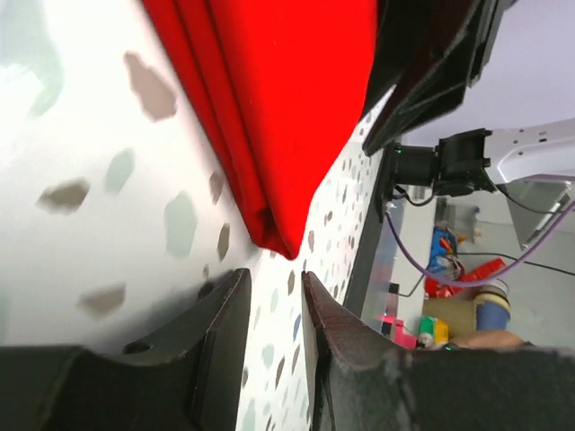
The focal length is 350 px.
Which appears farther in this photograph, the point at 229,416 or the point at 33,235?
the point at 229,416

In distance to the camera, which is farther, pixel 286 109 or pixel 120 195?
pixel 286 109

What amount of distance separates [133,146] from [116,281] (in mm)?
35

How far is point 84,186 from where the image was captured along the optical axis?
3.02 inches

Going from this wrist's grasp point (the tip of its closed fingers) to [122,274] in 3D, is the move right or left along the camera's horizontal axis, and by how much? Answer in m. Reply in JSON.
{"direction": "left", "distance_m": 0.036}

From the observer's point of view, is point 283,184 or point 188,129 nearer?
point 188,129

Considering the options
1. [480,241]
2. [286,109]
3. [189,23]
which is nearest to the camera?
[189,23]

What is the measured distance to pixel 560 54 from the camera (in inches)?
24.68

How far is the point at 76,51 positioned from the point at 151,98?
22 mm

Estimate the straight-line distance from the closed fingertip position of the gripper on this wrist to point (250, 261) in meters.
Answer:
0.017

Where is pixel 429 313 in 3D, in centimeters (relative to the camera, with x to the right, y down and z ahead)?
(105.9, 74.0, 270.1)

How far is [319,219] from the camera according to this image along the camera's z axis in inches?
10.05

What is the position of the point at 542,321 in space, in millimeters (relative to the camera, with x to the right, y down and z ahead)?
(1763, 734, 2452)

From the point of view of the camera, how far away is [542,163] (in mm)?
438

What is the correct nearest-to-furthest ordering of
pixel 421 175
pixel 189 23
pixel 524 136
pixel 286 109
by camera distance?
pixel 189 23 → pixel 286 109 → pixel 524 136 → pixel 421 175

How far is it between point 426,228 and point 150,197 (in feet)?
9.420

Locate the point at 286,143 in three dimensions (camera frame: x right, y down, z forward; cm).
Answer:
(-0.3, -2.7, 12.5)

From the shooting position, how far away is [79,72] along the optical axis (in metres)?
0.072

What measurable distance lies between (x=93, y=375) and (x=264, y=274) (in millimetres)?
140

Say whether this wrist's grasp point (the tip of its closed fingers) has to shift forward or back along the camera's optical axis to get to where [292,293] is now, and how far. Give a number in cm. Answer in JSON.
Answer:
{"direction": "forward", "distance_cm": 7.3}

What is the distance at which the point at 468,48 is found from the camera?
0.219 m

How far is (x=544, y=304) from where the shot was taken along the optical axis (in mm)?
2490

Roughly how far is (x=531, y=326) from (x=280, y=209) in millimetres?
2987

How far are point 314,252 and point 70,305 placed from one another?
188 millimetres

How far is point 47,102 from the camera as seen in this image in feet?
0.220

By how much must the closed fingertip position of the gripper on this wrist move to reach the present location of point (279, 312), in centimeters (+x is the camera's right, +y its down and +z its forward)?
(0.0, 3.0, 5.6)

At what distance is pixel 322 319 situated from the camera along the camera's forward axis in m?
0.091
